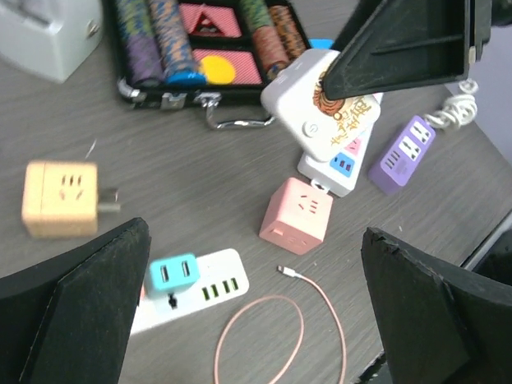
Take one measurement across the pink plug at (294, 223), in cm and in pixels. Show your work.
True span ≈ 7.8 cm
Edge pixels: (283, 247), (312, 187)
Span in pixels = √((312 − 283)² + (247 − 187)²) = 67 px
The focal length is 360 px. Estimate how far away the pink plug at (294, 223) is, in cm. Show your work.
Distance from the camera = focal length × true span ÷ span in pixels = 360 × 7.8 ÷ 67 = 41.9 cm
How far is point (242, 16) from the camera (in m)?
0.552
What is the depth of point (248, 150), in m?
0.475
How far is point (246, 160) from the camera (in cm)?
46.7
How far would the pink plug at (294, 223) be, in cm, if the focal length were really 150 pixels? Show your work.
Distance from the camera = focal length × true span ÷ span in pixels = 150 × 7.8 ÷ 67 = 17.5 cm
